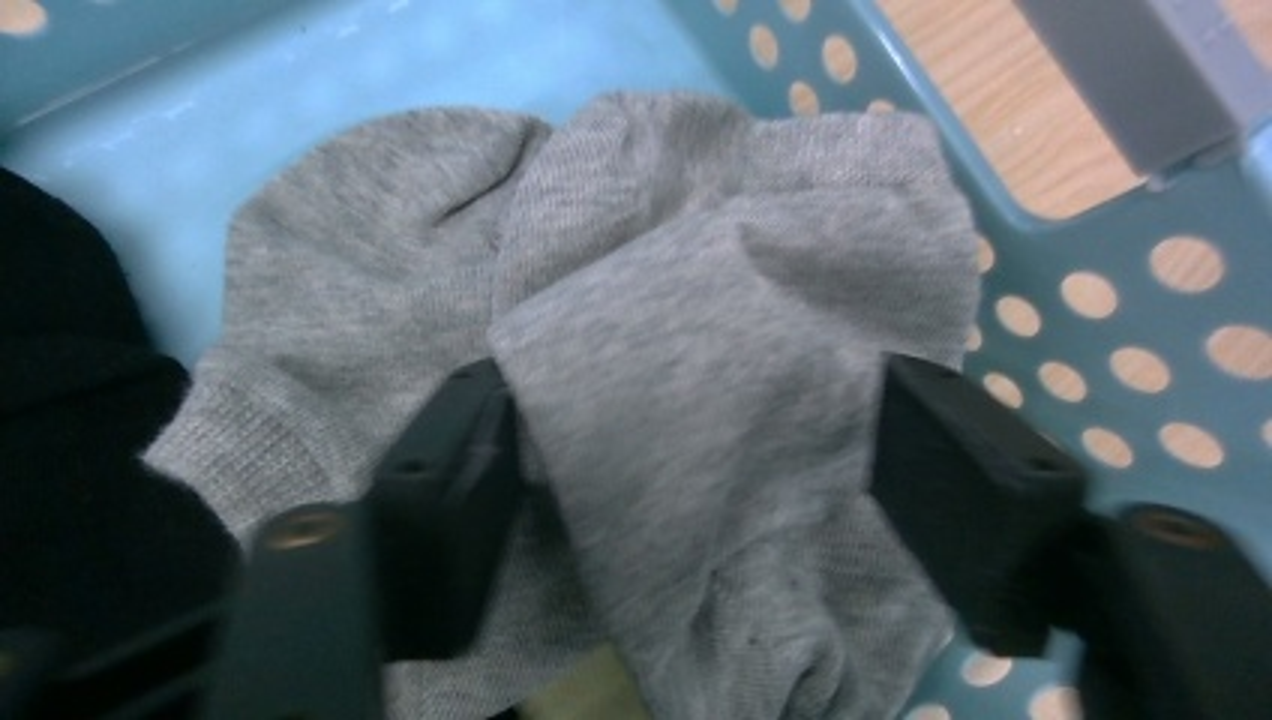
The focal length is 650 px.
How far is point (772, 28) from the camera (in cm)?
13.5
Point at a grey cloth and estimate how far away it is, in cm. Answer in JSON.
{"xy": [685, 256], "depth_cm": 8.8}
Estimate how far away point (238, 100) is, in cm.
14.1
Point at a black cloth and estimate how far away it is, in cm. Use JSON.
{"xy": [118, 547], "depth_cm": 11.2}
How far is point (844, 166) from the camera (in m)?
0.09
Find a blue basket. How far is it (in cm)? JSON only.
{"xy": [169, 97], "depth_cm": 13.9}
